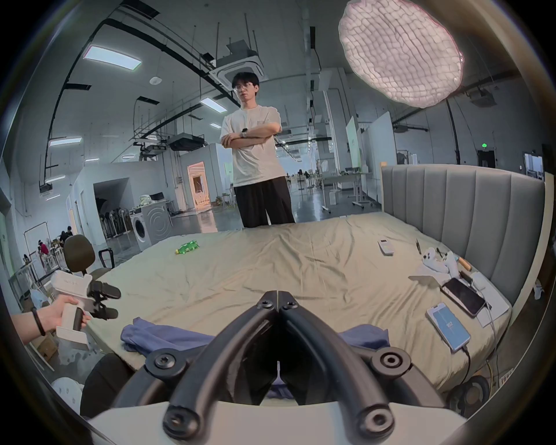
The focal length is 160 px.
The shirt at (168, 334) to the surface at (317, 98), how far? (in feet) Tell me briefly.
About 25.3 feet, straight-line.
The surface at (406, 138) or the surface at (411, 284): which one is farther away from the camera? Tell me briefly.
The surface at (406, 138), it's more distant.
